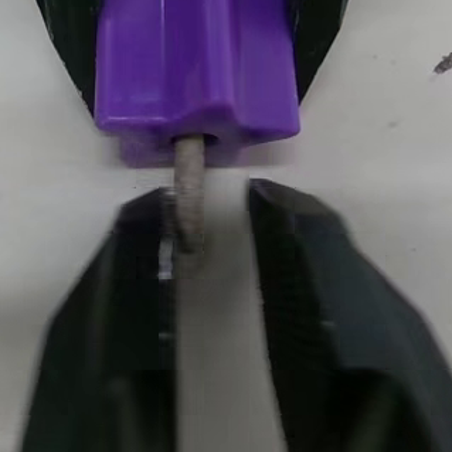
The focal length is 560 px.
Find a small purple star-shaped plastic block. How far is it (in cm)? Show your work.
Position in the image: (194, 48)
Edge pixels: (98, 47), (291, 43)
Size in the image = √((291 − 98)² + (47 − 43)²) = 193 px
True size ≈ 3.2 cm
Distance from the camera = focal length × true size / size in the image = 560 × 3.2 / 193 = 9.3 cm
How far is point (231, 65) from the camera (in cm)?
8.6
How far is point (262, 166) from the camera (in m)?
0.101
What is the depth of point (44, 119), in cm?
10.3
